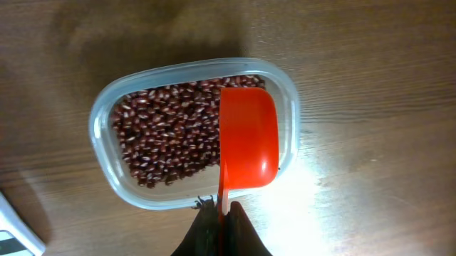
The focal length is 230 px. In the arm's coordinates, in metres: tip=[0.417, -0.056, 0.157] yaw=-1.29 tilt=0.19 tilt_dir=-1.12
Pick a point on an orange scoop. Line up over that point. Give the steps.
Orange scoop: at (249, 130)
Going straight down, the gripper lands at: (201, 114)
Offset right in the image ≈ 0.017 m
Offset up in the image ≈ 0.023 m (measured parallel to the ground, though from here the point appears below the landing spot)
Image right, in the arm's axes = (cos(yaw), sin(yaw)) = (cos(-1.29), sin(-1.29)) = (0.277, -0.961)
Image up, in the arm's axes = (-sin(yaw), cos(yaw)) = (0.961, 0.277)
Move = offset right · image right + offset up · image up = 0.017 · (0.277, -0.961) + 0.023 · (0.961, 0.277) = (0.027, -0.010) m
Goal = tip + move = (0.417, -0.056) + (0.027, -0.010) = (0.444, -0.066) m
Length of the move = √(0.027² + (-0.010)²) = 0.029 m
Lined up before the move (within 0.02 m)? 0.029 ≥ 0.02, so no
